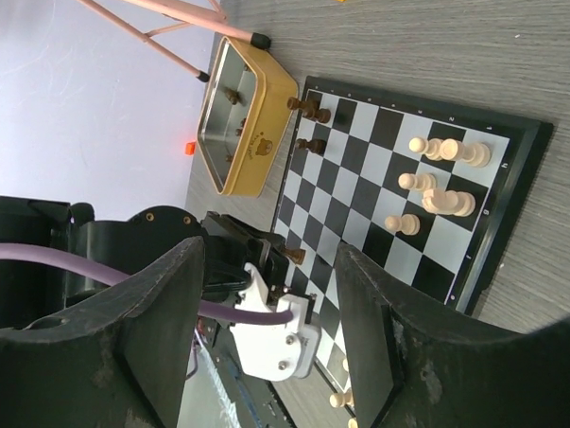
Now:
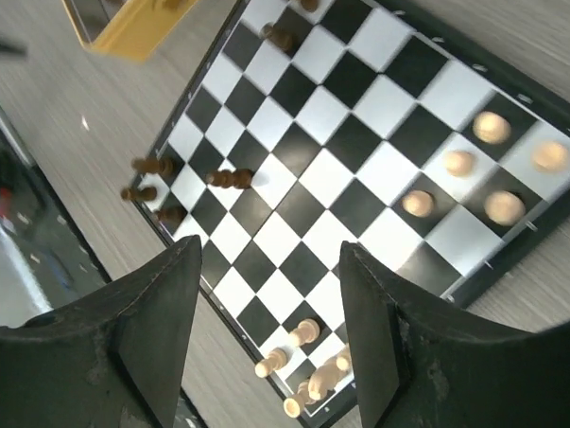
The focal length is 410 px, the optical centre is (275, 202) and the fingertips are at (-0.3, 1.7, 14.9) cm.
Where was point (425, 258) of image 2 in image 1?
[427, 269]
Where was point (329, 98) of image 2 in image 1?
[347, 172]
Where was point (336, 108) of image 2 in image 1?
[352, 176]
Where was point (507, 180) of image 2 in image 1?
[459, 182]
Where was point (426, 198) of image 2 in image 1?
[414, 218]
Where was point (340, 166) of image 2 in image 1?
[361, 217]
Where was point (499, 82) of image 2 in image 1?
[432, 115]
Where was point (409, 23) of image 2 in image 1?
[375, 102]
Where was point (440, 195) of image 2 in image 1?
[422, 213]
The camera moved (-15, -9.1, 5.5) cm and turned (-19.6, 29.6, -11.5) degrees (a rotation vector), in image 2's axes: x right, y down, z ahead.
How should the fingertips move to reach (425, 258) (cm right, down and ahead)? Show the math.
Same point in image 1: (427, 269)
Lens distortion: small
With the camera's turn undone = (427, 269) rotated by (19.6, -29.6, 11.5) degrees = (206, 132)
Shift in x = 206 - 425 = -219 px
Pixels from centre = 206 - 275 = -69 px
Depth = (focal length × move right - pixels from centre × move ahead) / shift = (410 × (-15) - (-69) × 5.5) / (-219) = (-6150 - (-379.5)) / (-219) = -5770.5 / (-219) = 26.3 cm
Right of the camera = (x - centre x) × depth / focal length = (425 - 275) × 26.3 / 410 = 9.6 cm
Down from the camera = (y - centre y) × depth / focal length = (258 - 202) × 26.3 / 410 = 3.6 cm
Offset = (right, down, depth) - fingertips = (9.6, 3.6, 26.3) - (-0.3, 1.7, 14.9) = (9.9, 1.9, 11.4) cm
Would closing now pinch that exact spot? no
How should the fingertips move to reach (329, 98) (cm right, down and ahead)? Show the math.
Same point in image 1: (347, 172)
Lens distortion: small
With the camera's turn undone = (347, 172) rotated by (19.6, -29.6, 11.5) degrees = (146, 8)
Shift in x = 146 - 329 = -183 px
Pixels from centre = 146 - 275 = -129 px
Depth = (focal length × move right - pixels from centre × move ahead) / shift = (410 × (-15) - (-129) × 5.5) / (-183) = (-6150 - (-709.5)) / (-183) = -5440.5 / (-183) = 29.7 cm
Right of the camera = (x - centre x) × depth / focal length = (329 - 275) × 29.7 / 410 = 3.9 cm
Down from the camera = (y - centre y) × depth / focal length = (98 - 202) × 29.7 / 410 = -7.5 cm
Offset = (right, down, depth) - fingertips = (3.9, -7.5, 29.7) - (-0.3, 1.7, 14.9) = (4.2, -9.2, 14.8) cm
Would closing now pinch that exact spot? no
